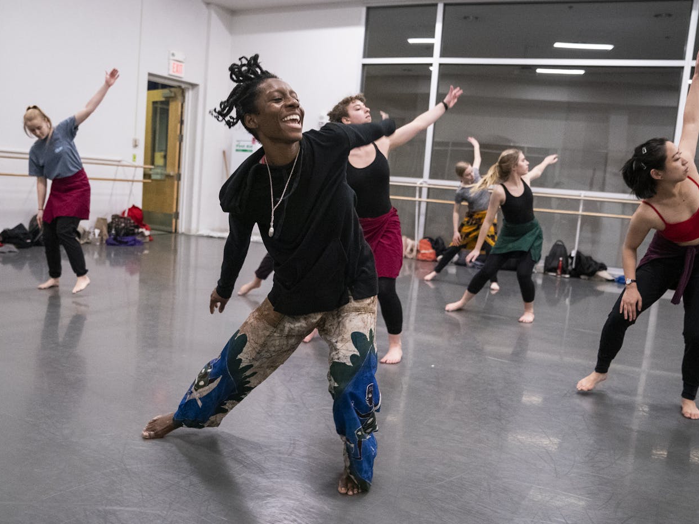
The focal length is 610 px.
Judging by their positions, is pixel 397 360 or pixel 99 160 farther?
pixel 99 160

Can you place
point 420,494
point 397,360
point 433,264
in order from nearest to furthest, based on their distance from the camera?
point 420,494, point 397,360, point 433,264

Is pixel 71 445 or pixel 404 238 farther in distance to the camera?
pixel 404 238

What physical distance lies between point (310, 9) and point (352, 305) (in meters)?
8.72

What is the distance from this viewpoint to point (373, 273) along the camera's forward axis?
1980mm

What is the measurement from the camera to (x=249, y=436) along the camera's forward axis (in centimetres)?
236

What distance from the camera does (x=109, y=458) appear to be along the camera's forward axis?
6.88ft

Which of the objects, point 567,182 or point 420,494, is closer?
point 420,494

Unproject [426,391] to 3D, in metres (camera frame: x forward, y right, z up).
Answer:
(3.00, 0.38, -0.64)

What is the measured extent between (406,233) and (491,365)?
19.8ft

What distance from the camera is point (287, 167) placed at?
1.78 m

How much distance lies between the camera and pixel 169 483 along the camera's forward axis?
1.95 m

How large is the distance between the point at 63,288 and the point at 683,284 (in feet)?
14.3

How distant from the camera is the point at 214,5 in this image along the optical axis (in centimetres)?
985

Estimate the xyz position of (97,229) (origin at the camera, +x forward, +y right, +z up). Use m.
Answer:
(8.10, -3.28, 0.42)

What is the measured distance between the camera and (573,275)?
7.93 metres

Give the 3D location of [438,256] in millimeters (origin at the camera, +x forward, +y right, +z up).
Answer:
(8738, 1280, 76)

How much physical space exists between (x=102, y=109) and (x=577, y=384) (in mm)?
7450

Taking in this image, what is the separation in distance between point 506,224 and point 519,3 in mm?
5231

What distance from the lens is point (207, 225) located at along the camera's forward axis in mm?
10376

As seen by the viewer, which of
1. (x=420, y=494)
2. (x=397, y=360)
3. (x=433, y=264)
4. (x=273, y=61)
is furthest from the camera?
(x=273, y=61)

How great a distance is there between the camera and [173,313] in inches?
168

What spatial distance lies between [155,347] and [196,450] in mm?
1355
